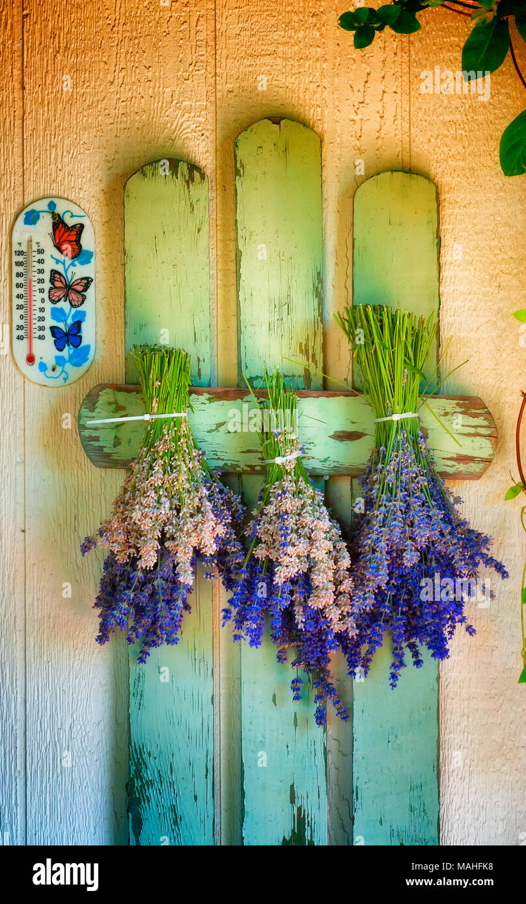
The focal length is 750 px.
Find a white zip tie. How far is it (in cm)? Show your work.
Position in the image: (138, 417)
Opposite edges: (86, 422), (185, 413)
Span in pixels = √((185 - 86)² + (422 - 413)²) = 99 px
True span ≈ 10.5 cm
Distance from the camera = focal length × true span / span in pixels = 750 × 10.5 / 99 = 79.5 cm
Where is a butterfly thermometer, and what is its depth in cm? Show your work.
Position in the image: (53, 292)
Opposite edges: (53, 198), (55, 384)
Span in pixels = √((55 - 53)² + (384 - 198)²) = 186 px
True span ≈ 21.2 cm
Distance from the camera = focal length × true span / span in pixels = 750 × 21.2 / 186 = 85.5 cm
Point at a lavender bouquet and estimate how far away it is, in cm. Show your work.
Position in the image: (403, 506)
Opposite edges: (387, 308), (417, 666)
Span in pixels = √((417 - 387)² + (666 - 308)²) = 359 px
True span ≈ 37.6 cm
Distance from the camera = focal length × true span / span in pixels = 750 × 37.6 / 359 = 78.6 cm
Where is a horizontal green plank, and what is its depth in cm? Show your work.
Position in the image: (317, 428)
Opposite edges: (78, 421), (495, 436)
Span in pixels = √((495 - 78)² + (436 - 421)²) = 417 px
True span ≈ 46.2 cm
Distance from the camera = focal length × true span / span in pixels = 750 × 46.2 / 417 = 83.1 cm
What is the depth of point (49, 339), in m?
0.852
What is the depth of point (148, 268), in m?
0.834
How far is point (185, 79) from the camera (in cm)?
85.9
